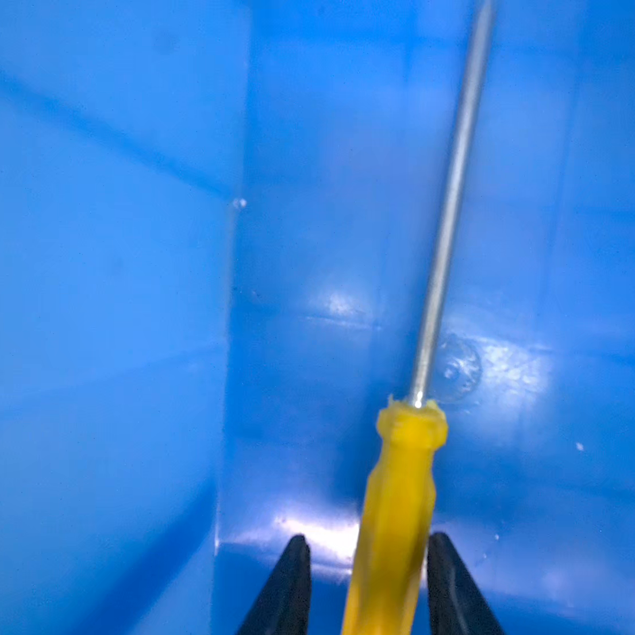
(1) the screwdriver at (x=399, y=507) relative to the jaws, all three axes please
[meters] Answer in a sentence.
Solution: Move 0.011 m to the right, 0.014 m up and 0.001 m forward.
